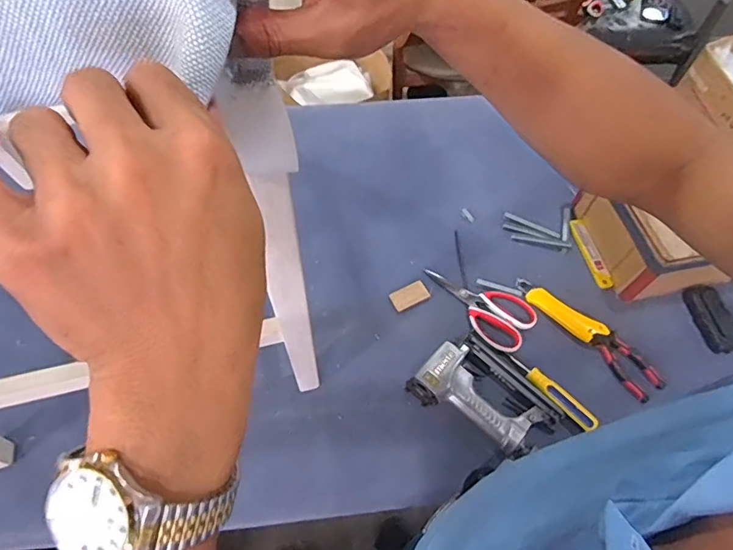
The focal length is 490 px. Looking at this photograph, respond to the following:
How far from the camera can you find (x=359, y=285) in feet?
2.672

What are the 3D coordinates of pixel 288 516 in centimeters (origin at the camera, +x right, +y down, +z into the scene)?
(-10.7, 33.2, 67.0)

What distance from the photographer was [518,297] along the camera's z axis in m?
0.812

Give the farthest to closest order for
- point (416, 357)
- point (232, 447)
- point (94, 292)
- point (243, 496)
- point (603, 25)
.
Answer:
point (603, 25) > point (416, 357) > point (243, 496) > point (232, 447) > point (94, 292)

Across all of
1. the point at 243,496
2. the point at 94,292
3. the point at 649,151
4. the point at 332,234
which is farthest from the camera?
the point at 332,234

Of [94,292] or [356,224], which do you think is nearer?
[94,292]

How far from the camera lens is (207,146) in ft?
0.539

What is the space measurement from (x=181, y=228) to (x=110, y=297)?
31 mm

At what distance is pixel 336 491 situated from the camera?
0.687 meters

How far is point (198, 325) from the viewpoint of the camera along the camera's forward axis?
6.73 inches

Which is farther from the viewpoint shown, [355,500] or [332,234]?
[332,234]

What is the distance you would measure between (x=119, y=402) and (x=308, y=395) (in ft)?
1.899

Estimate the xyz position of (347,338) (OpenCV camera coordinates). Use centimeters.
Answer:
(-2.9, 9.9, 76.5)

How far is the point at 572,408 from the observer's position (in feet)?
2.322

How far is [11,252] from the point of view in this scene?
0.465 feet

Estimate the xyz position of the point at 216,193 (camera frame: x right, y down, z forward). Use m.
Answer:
(-0.051, -0.028, 0.166)

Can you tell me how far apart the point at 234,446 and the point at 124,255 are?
0.268 ft

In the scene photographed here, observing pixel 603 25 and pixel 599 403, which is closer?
pixel 599 403

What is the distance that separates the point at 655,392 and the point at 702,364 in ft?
0.309

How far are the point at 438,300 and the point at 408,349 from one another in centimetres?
10.1

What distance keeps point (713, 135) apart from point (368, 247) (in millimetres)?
585

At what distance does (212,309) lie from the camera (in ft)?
0.565

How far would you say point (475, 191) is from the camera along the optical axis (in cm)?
91.1
